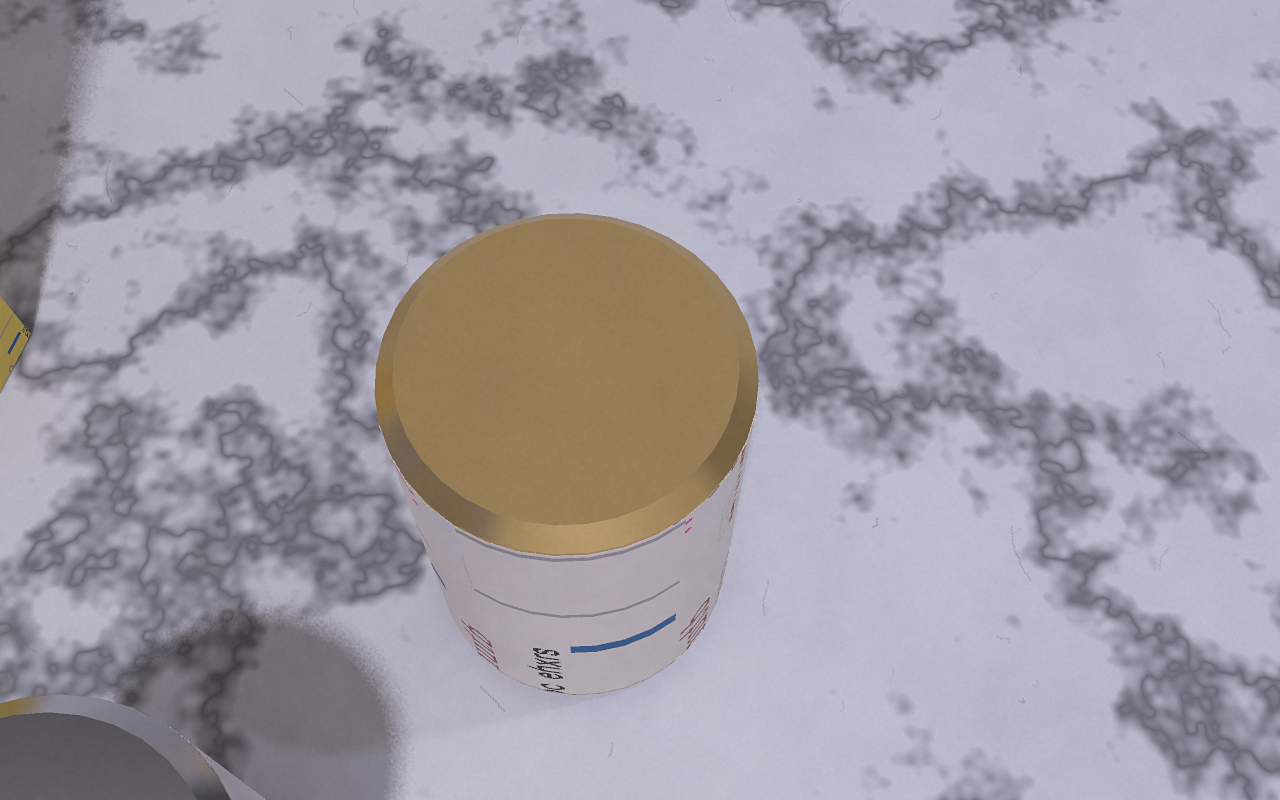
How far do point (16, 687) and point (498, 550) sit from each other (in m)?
0.165

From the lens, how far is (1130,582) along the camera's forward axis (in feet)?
1.163

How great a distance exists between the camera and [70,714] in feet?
0.745

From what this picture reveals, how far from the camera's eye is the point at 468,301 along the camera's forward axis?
0.263 m

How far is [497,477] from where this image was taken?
247 millimetres

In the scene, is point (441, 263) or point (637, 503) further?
point (441, 263)

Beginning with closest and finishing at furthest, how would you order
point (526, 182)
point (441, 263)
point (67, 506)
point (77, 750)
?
point (77, 750) < point (441, 263) < point (67, 506) < point (526, 182)

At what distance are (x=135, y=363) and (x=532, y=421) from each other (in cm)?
17.8

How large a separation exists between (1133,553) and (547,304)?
186 mm

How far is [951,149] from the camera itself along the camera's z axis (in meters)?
0.416

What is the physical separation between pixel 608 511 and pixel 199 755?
0.265 feet

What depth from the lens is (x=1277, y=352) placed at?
38.6cm

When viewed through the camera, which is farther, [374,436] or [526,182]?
[526,182]

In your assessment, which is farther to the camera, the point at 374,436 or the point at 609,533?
the point at 374,436

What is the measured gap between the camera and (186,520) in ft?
1.181

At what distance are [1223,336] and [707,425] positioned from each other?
0.680 ft

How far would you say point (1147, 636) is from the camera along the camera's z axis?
1.142 feet

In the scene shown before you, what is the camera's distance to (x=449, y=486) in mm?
246

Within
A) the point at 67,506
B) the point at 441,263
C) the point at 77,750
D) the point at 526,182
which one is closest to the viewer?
the point at 77,750

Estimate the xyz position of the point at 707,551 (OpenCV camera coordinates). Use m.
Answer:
(0.014, 0.032, 0.282)

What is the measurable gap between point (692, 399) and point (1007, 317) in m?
0.168

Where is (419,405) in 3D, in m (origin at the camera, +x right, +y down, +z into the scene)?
(-0.041, 0.001, 0.253)

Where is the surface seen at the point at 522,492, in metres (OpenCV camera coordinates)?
(-0.021, 0.017, 0.246)
